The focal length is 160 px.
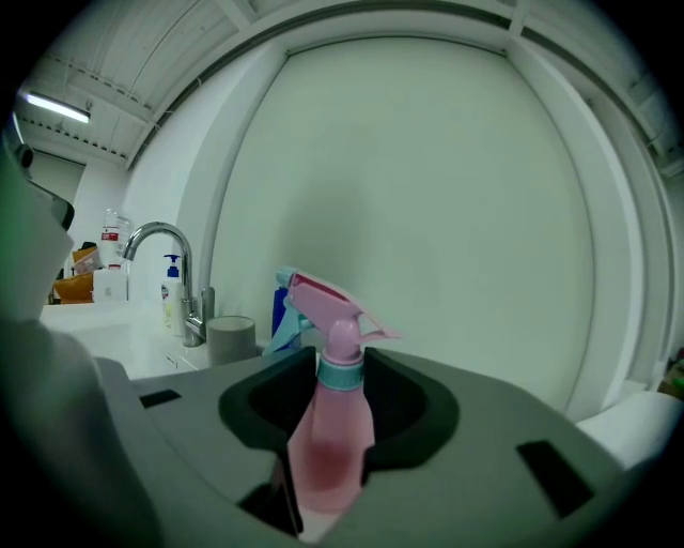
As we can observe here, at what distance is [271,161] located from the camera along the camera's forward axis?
0.487 meters

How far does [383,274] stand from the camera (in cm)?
38.5

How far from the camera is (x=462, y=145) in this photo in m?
0.338

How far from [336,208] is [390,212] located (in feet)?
0.476

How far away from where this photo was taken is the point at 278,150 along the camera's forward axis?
48.3cm

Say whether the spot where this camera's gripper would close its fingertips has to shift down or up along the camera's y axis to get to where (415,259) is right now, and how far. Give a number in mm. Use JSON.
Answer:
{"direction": "up", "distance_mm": 81}

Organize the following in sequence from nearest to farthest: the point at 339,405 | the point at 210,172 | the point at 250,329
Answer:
1. the point at 339,405
2. the point at 250,329
3. the point at 210,172

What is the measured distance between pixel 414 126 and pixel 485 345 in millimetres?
654

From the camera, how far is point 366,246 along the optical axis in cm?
39.7

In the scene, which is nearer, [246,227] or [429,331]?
[429,331]

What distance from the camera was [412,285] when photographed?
0.368 m

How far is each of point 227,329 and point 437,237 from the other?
1.539 feet

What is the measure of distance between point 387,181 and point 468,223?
23.7 cm

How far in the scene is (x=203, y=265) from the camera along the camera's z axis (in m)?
0.505

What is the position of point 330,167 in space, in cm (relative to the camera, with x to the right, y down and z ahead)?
(-3.6, -30.7, 43.0)

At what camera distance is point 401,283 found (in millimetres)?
374

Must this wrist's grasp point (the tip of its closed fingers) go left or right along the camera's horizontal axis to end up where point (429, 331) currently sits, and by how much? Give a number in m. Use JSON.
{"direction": "right", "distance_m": 0.217}

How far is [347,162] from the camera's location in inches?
16.46

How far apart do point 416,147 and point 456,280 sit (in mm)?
386

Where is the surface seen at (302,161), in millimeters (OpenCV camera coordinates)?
(-128, -355, 454)

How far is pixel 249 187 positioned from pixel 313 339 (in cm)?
56.4

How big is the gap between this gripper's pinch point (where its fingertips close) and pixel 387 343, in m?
0.314

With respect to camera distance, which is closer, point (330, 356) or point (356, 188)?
point (330, 356)

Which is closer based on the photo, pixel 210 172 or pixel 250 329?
pixel 250 329

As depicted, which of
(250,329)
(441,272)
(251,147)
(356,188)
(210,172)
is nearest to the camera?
(250,329)

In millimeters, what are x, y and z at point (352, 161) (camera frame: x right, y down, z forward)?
(27, -320, 415)

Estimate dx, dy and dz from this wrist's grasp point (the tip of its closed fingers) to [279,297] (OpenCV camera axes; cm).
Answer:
(-7.8, -1.8, 10.0)
